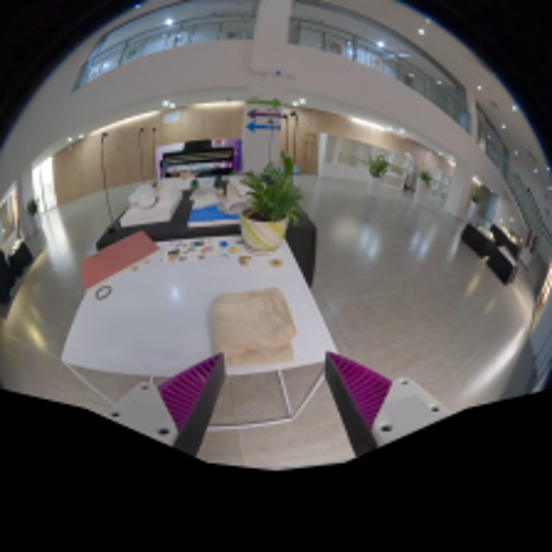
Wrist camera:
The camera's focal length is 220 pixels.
Estimate the towel @ column 252, row 328's real width, not how big it looks in the image. In cm, please.
18.9
Estimate depth: the towel @ column 252, row 328. In cm, please.
49.1
